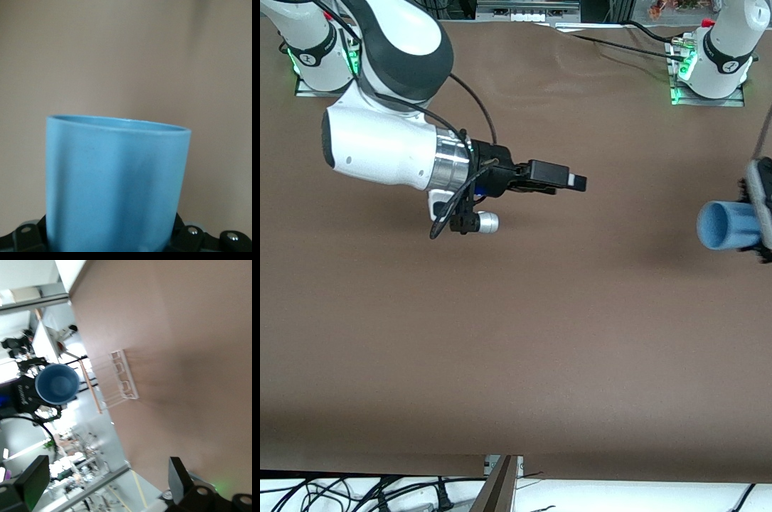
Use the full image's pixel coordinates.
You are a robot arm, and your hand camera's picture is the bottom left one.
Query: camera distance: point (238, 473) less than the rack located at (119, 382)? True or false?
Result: true
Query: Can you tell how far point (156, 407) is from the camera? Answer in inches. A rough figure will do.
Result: 33 in, roughly.
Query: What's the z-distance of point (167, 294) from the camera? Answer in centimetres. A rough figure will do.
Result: Roughly 56 cm.
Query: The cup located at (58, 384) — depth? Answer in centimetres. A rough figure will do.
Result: Depth: 36 cm.
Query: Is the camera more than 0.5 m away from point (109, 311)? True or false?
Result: true
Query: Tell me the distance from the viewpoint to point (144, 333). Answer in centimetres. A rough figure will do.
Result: Approximately 71 cm.
